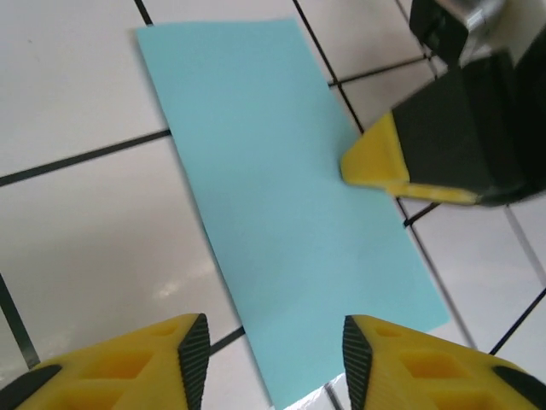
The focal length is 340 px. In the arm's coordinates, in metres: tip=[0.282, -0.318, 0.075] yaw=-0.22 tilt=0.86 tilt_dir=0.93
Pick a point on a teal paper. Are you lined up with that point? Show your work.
Teal paper: pixel (313, 249)
Spot straight below the gripper: (213, 322)
Offset right in the image ~ 0.054 m
Offset up in the image ~ 0.036 m
Image right, in the arm's axes = (cos(yaw), sin(yaw)) = (cos(-0.22), sin(-0.22)) = (0.976, -0.218)
Image up, in the arm's axes = (-sin(yaw), cos(yaw)) = (0.218, 0.976)
Move = offset right * image right + offset up * image up = 0.054 * (0.976, -0.218) + 0.036 * (0.218, 0.976) = (0.061, 0.023) m
Goal = tip + move = (0.282, -0.318) + (0.061, 0.023) = (0.343, -0.295) m
Length of the move = sqrt(0.061**2 + 0.023**2) = 0.065 m
Lined up (within 0.02 m)? 0.065 >= 0.02, so no
